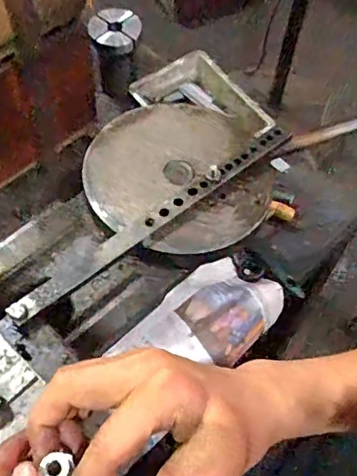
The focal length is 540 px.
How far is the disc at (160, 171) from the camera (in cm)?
53.8
